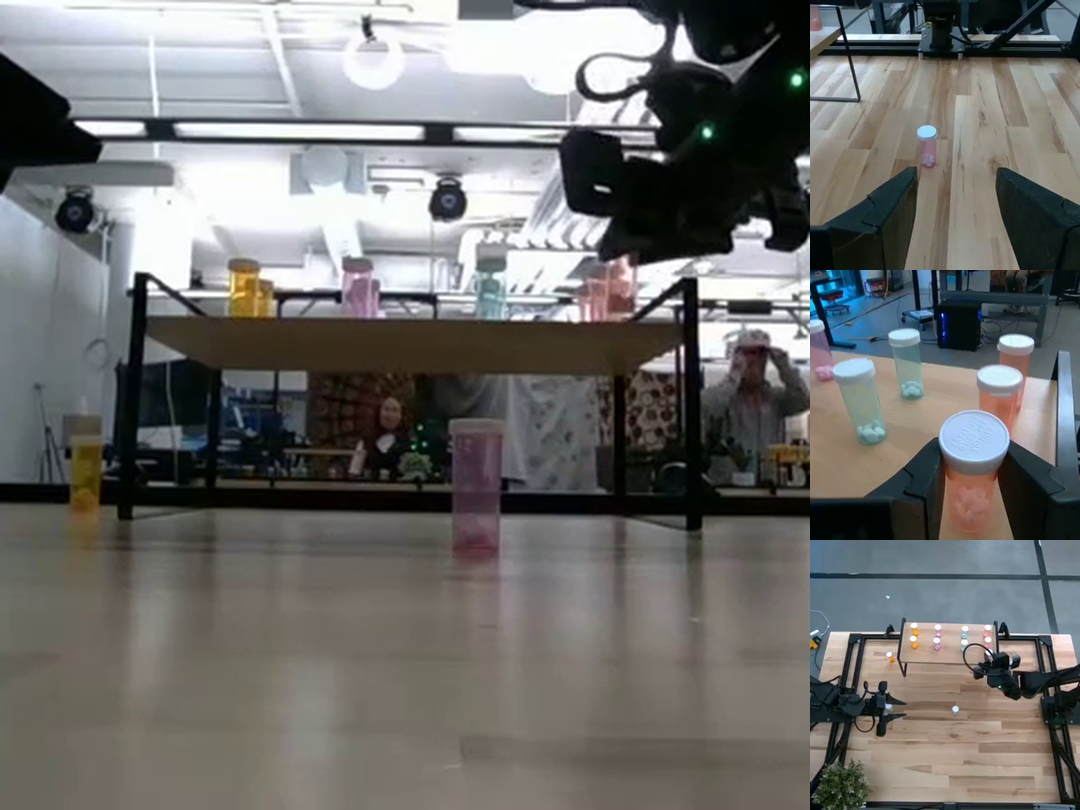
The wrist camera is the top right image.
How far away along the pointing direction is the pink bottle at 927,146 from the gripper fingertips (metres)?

0.212 m

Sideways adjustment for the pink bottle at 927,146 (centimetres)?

Left 2.6 cm

